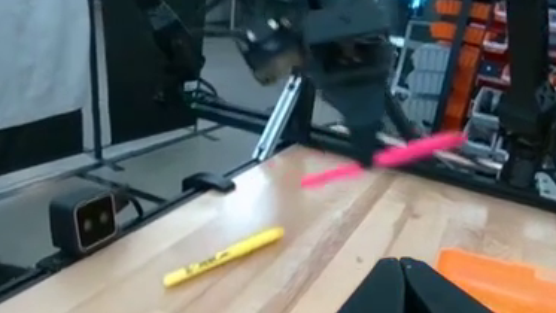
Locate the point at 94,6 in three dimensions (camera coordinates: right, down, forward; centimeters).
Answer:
(-81.2, -67.2, 240.5)

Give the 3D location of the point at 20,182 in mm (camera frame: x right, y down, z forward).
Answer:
(-1094, 120, 2280)

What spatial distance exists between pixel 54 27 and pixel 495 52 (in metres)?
1.931

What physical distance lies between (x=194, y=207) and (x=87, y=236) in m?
0.135

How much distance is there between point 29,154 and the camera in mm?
2290

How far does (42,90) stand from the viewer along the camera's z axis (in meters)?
2.275

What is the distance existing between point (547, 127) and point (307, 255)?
397mm

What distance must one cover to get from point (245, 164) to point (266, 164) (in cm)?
3.0

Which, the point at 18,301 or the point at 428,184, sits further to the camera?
the point at 428,184

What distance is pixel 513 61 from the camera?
0.597m

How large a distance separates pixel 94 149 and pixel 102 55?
0.461 metres

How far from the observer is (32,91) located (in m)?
2.236

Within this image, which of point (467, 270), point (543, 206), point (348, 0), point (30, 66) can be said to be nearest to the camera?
point (348, 0)

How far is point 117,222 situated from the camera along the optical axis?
46.2 centimetres

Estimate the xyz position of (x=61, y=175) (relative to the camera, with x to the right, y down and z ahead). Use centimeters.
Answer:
(-99.3, 9.4, 244.9)

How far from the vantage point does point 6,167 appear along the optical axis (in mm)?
2215

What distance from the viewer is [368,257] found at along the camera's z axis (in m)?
0.483

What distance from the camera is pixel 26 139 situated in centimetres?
226.7

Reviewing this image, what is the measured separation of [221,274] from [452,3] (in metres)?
2.244

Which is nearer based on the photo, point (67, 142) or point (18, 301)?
point (18, 301)

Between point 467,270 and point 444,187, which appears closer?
point 467,270

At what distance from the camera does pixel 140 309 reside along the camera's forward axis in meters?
0.379

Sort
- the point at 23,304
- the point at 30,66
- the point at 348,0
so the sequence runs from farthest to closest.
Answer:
the point at 30,66, the point at 23,304, the point at 348,0
